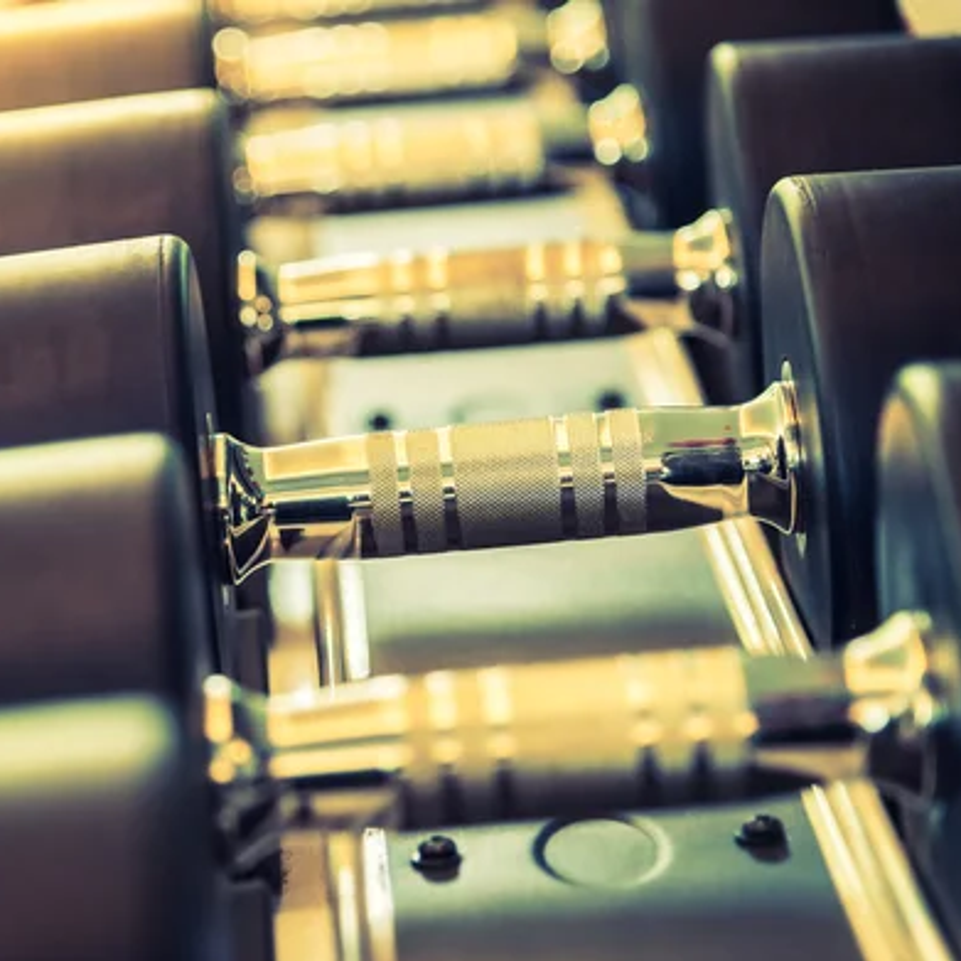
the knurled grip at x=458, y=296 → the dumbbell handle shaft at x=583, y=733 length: 18.4 cm
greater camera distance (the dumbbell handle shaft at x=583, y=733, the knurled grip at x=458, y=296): The knurled grip
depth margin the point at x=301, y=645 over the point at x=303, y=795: 12.3 cm
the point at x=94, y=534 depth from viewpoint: 55.0 cm
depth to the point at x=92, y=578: 54.7 cm
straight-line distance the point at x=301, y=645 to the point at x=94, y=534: 13.7 cm
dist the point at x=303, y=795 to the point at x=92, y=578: 5.8 cm
